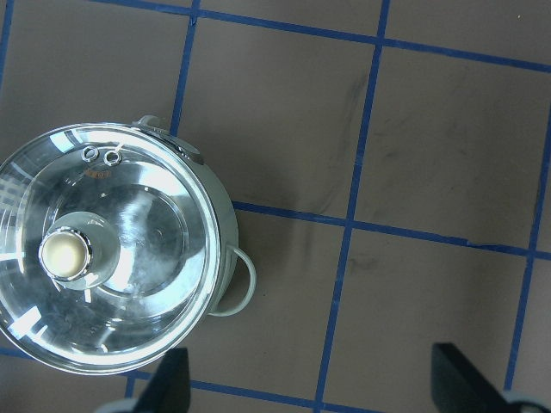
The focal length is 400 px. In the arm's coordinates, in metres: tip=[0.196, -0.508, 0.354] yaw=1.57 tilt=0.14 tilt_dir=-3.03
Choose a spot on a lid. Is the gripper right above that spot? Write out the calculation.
Lid: pixel (109, 241)
Going straight down, the gripper lands at: (292, 264)
Offset right in the image ≈ -0.162 m
Offset up in the image ≈ 0.041 m
Image right, in the arm's axes = (cos(yaw), sin(yaw)) = (cos(1.57), sin(1.57)) = (0.001, 1.000)
Image up, in the arm's axes = (-sin(yaw), cos(yaw)) = (-1.000, 0.001)
Move = offset right × image right + offset up × image up = -0.162 × (0.001, 1.000) + 0.041 × (-1.000, 0.001) = (-0.041, -0.162) m
New position = tip + move = (0.196, -0.508) + (-0.041, -0.162) = (0.155, -0.670) m
Distance to move = √((-0.041)² + (-0.162)²) = 0.167 m
Lined up (within 0.02 m)? 0.167 ≥ 0.02, so no
